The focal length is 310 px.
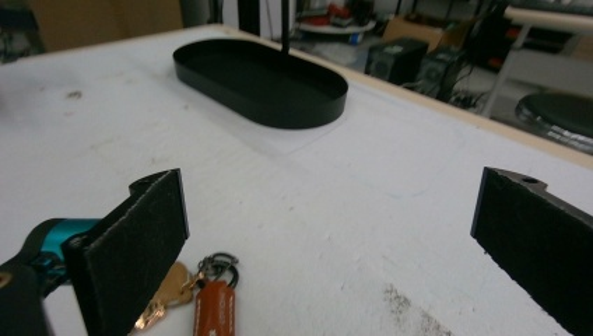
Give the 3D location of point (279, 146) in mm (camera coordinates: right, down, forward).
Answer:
(-19, -23, 338)

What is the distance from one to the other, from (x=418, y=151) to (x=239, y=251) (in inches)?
9.03

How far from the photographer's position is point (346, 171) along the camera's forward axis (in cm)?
31.0

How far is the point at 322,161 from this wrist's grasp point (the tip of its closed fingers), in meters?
0.21

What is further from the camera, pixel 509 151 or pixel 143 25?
pixel 143 25

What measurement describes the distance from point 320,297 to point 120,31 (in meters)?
1.80

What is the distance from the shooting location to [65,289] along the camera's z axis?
0.20 metres

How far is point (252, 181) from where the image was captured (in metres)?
0.29

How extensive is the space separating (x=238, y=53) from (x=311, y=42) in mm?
2479

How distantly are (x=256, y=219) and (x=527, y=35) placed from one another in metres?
1.75

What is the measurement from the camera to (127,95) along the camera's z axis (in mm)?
415

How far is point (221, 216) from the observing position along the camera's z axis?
0.26 meters

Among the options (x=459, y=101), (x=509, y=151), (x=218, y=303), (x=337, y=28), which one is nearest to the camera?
(x=218, y=303)

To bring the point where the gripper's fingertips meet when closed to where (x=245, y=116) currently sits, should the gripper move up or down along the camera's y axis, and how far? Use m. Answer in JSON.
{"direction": "up", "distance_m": 0.070}

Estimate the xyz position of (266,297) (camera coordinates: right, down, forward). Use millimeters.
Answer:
(-20, 86, 201)

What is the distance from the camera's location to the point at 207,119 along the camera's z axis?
37.5 cm

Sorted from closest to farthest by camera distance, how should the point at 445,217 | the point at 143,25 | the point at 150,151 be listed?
the point at 445,217, the point at 150,151, the point at 143,25

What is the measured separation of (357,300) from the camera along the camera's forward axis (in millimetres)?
203

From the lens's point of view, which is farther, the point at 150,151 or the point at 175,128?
the point at 175,128

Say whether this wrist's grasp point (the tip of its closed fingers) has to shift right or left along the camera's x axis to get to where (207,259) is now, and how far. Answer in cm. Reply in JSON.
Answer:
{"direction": "left", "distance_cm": 7.2}

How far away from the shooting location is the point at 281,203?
10.63 inches

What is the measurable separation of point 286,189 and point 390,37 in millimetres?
2600

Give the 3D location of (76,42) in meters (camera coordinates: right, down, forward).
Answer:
(-1.049, -0.595, 1.438)

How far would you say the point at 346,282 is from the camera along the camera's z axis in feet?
0.70

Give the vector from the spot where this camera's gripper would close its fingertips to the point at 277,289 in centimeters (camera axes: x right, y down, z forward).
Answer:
(-2.2, 7.6, 9.4)

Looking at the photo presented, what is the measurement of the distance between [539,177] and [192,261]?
13.81 inches

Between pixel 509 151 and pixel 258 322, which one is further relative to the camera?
pixel 509 151
